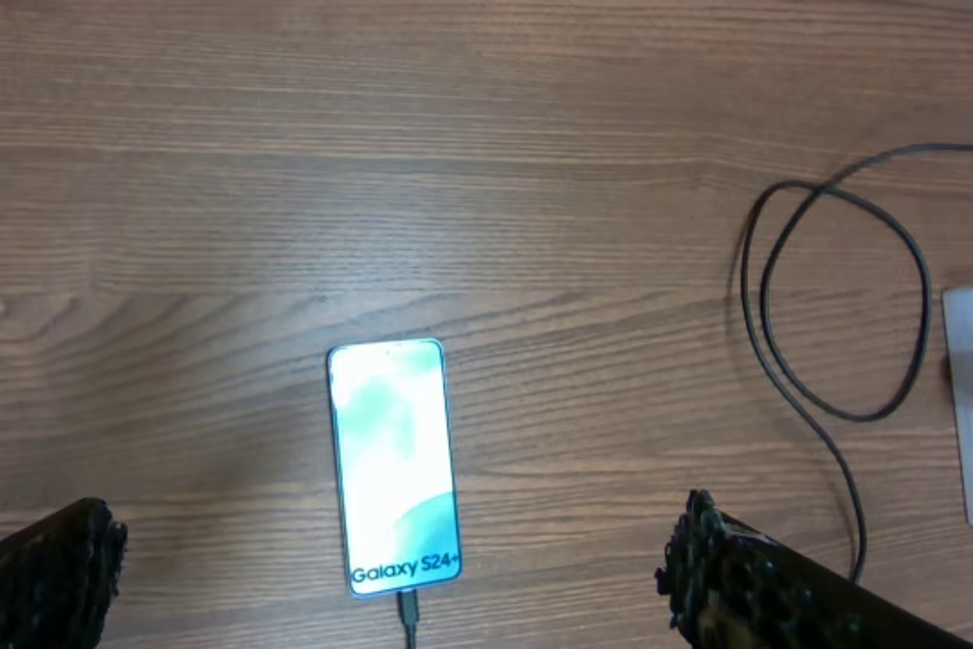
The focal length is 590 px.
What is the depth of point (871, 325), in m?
0.489
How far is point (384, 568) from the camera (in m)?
0.370
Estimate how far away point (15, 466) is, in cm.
33.2
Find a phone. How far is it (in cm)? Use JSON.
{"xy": [388, 375], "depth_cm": 37.8}
